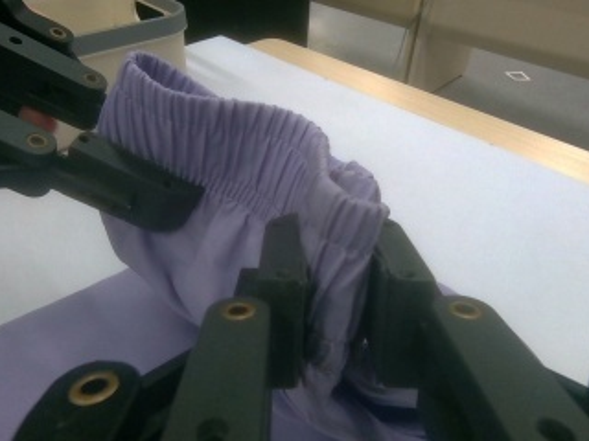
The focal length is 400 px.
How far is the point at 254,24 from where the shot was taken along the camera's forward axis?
4.007 feet

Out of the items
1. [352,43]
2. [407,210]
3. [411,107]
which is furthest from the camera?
[352,43]

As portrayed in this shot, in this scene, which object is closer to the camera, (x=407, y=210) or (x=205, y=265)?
(x=205, y=265)

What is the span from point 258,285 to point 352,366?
1.33 inches

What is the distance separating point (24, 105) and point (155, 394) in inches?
4.97

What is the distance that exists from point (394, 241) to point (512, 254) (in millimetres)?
214

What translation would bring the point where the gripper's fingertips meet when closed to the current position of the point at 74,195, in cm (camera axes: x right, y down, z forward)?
(-7.2, -1.4, 0.3)

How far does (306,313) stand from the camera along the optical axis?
3.27 inches

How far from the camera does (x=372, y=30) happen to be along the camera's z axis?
2629mm

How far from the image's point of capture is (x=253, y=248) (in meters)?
0.12

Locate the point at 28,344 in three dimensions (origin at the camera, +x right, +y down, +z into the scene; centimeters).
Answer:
(-13.9, 6.5, 20.7)

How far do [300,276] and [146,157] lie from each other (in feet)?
0.19

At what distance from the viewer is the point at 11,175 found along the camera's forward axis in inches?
4.39

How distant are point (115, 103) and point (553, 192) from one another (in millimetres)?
325

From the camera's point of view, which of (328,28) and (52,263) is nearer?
(52,263)

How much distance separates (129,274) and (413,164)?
0.780 feet

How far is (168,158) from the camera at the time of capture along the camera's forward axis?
0.360ft

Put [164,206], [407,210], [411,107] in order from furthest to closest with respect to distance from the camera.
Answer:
[411,107] → [407,210] → [164,206]

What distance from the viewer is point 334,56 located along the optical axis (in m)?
2.30

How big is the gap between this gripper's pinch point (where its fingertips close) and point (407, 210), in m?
0.20

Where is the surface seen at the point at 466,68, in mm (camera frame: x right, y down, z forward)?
(920, -811, 2126)

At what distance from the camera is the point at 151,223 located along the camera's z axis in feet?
0.38

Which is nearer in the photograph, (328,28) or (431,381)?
(431,381)

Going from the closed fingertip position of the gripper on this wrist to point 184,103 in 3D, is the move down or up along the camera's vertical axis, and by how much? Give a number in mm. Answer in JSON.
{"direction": "up", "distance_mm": 36}

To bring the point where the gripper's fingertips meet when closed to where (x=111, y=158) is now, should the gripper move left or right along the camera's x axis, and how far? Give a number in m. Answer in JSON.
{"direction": "left", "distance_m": 0.055}

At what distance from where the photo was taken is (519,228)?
28.4 cm

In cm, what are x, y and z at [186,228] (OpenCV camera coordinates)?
(-3.4, 0.3, 12.8)
